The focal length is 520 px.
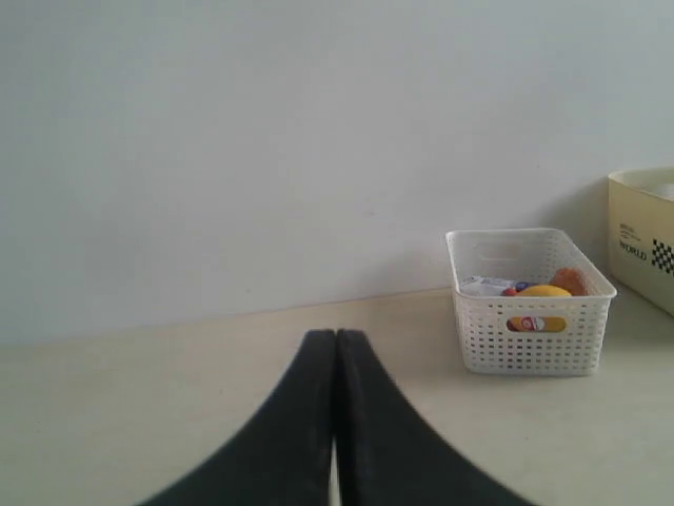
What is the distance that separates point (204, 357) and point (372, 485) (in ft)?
1.904

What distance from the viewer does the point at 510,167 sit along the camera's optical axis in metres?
0.706

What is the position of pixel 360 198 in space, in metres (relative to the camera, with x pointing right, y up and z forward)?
(0.033, 0.041, 0.680)

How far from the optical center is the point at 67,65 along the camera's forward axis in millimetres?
569

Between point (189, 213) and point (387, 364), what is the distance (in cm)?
30.0

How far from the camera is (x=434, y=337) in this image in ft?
2.007

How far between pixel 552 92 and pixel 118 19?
533 mm

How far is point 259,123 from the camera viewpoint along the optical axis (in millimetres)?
625

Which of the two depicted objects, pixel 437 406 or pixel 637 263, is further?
pixel 637 263

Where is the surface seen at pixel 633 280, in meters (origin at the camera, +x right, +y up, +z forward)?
(0.391, -0.067, 0.688)

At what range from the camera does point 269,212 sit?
662mm

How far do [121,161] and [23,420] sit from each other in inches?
11.38

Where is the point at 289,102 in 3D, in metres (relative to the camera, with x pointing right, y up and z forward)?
(-0.056, 0.153, 0.625)

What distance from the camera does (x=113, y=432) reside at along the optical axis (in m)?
0.489

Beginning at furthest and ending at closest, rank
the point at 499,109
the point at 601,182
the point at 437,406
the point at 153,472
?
the point at 601,182 > the point at 499,109 > the point at 437,406 > the point at 153,472

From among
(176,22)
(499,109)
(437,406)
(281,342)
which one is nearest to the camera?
(437,406)

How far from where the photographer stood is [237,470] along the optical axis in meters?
0.065

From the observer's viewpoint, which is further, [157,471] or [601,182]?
[601,182]

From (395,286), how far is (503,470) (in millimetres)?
344

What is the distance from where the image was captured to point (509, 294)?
57.4cm

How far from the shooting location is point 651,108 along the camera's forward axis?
71.8 cm

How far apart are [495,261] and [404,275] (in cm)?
12.4

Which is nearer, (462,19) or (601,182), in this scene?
(462,19)
